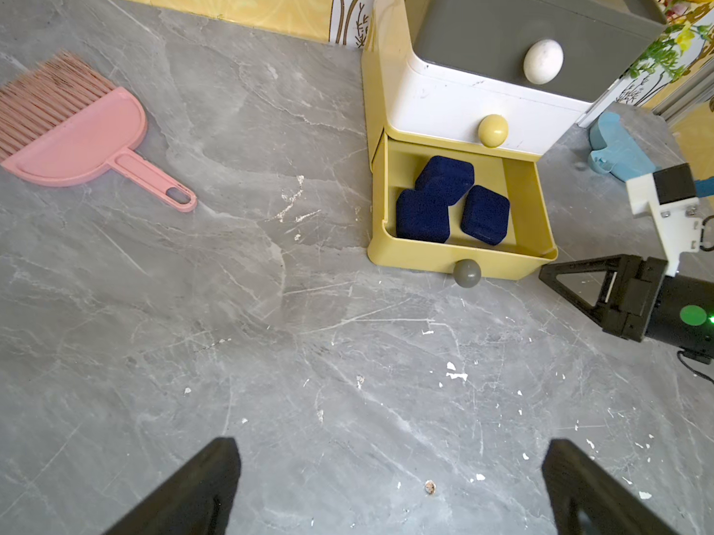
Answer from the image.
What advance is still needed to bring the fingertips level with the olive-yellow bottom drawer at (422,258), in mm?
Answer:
248 millimeters
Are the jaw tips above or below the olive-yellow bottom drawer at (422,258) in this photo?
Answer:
below
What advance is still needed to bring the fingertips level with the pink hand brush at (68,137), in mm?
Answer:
263 millimeters
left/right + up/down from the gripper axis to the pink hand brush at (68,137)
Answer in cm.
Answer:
left: 29.7 centimeters and up: 5.7 centimeters
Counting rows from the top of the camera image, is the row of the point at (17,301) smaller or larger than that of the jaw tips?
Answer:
smaller
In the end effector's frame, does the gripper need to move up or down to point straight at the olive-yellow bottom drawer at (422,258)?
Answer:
down
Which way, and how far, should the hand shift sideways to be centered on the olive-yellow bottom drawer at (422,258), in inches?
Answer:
right: 1.5 inches
